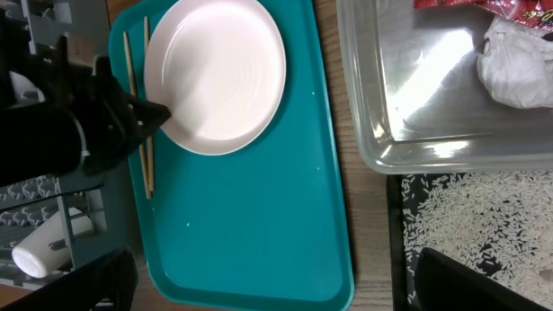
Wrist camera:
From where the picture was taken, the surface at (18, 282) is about forty-two centimetres away.
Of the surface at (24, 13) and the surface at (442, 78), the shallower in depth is the surface at (442, 78).
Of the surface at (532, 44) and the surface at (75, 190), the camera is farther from the surface at (75, 190).
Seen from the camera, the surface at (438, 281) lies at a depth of eight centimetres.
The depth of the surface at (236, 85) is thirty-four centimetres.
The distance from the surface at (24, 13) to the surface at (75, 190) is twenty-two centimetres.
